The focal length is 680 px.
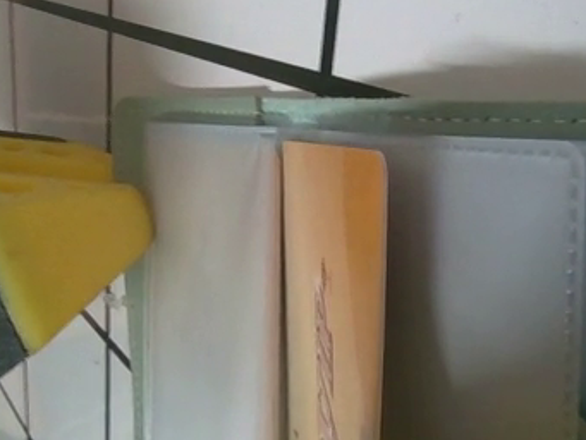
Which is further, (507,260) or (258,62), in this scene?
(258,62)

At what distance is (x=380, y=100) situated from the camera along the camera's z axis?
0.108 meters

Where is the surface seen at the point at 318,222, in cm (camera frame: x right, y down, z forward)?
(0.4, 0.0, 10.7)

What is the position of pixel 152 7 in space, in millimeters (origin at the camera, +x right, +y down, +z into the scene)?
(-35, -53, 174)

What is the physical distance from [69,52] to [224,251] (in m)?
0.118

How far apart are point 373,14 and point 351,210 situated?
0.034m

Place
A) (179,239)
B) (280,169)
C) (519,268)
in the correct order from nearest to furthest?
(519,268), (280,169), (179,239)

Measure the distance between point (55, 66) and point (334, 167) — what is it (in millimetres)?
169

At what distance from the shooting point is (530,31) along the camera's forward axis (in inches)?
3.37

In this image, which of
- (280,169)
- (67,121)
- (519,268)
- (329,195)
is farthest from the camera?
(67,121)

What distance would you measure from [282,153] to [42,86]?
162 millimetres

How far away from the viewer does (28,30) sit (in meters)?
0.260

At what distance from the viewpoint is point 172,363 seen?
17.3cm

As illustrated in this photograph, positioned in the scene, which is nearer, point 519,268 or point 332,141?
point 519,268

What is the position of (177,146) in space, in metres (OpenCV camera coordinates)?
(-0.026, -0.017, 0.159)

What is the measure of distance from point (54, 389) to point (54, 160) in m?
0.144

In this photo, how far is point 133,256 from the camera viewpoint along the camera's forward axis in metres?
0.166

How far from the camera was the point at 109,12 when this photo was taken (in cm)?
19.7

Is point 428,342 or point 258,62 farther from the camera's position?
point 258,62

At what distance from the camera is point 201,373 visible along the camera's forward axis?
159 mm

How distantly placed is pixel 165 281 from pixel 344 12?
8.5cm

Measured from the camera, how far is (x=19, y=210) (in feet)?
0.478

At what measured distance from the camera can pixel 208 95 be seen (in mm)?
156
